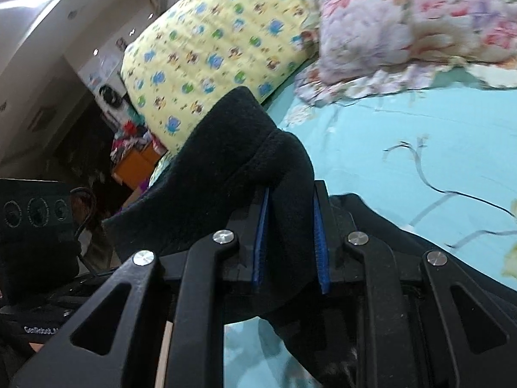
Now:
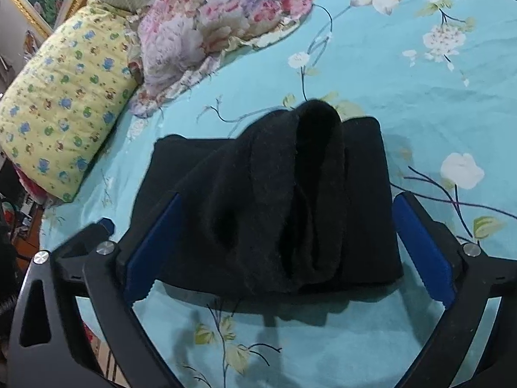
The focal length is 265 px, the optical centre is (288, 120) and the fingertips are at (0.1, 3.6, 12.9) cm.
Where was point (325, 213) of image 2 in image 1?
out of view
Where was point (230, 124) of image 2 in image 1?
[433, 192]
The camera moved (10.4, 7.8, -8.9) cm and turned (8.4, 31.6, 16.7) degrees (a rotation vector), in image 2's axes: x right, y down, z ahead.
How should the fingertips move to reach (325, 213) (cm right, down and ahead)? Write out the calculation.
Same point in image 1: out of view, so can't triangulate
Depth: about 14.5 cm
Right of the camera: about 2.2 cm
Down from the camera: about 5.4 cm
From the fingertips = (right, down, depth) - fingertips = (2.2, 5.4, 14.5) - (0.1, 3.6, 12.9) = (2.1, 1.8, 1.6) cm
If I closed now, would that point be between the fingertips? no
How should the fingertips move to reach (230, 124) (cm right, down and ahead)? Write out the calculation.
Same point in image 1: (433, 192)
Lens distortion: large, but it mostly cancels out here
Corrected for the turn = (433, 192) rotated by (-8.4, -31.6, -16.7) degrees = (296, 202)
Parallax in y = 202 - 124 = 78 px
Pixels from centre = 202 - 120 = 82 px
Depth = (focal length * move down - pixels from centre * move ahead) / parallax = (265 * 7.8 - 82 * (-8.9)) / 78 = (2067 - (-729.8)) / 78 = 2796.8 / 78 = 35.9 cm
Right of the camera = (x - centre x) * depth / focal length = (230 - 288) * 35.9 / 265 = -7.9 cm
Down from the camera = (y - centre y) * depth / focal length = (124 - 120) * 35.9 / 265 = 0.5 cm
From the fingertips = (right, down, depth) - fingertips = (-7.9, 0.5, 35.9) - (0.1, 3.6, 12.9) = (-8.0, -3.1, 23.0) cm
If I closed now, would that point be between the fingertips? no
